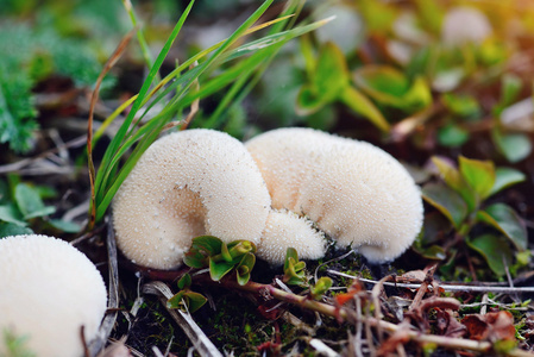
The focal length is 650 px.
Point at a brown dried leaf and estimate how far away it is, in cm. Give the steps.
Location: (490, 326)
Opposite edges: (462, 323), (514, 327)
Size in pixels = √((514 - 462)² + (327 - 323)²) = 52 px
Real size ≈ 1.0 cm
Depth = focal length × real size / size in pixels = 650 × 1.0 / 52 = 12.5 cm
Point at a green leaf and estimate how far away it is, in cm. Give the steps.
Location: (393, 87)
Opposite edges: (355, 73), (431, 101)
Size in pixels = √((431 - 355)² + (101 - 73)²) = 81 px
Real size ≈ 2.3 cm
Depth = focal length × real size / size in pixels = 650 × 2.3 / 81 = 18.5 cm
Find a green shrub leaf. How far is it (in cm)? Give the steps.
Location: (363, 107)
Opposite edges: (343, 91), (388, 127)
Size in pixels = √((388 - 343)² + (127 - 91)²) = 58 px
Real size ≈ 1.6 cm
Depth = focal length × real size / size in pixels = 650 × 1.6 / 58 = 17.9 cm
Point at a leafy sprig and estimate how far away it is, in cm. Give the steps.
Location: (475, 208)
Opposite edges: (439, 157), (510, 261)
Size in pixels = √((510 - 439)² + (261 - 157)²) = 126 px
Real size ≈ 3.1 cm
Depth = focal length × real size / size in pixels = 650 × 3.1 / 126 = 16.0 cm
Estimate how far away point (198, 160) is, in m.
0.140
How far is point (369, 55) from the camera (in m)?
0.199
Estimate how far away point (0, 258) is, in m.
0.127
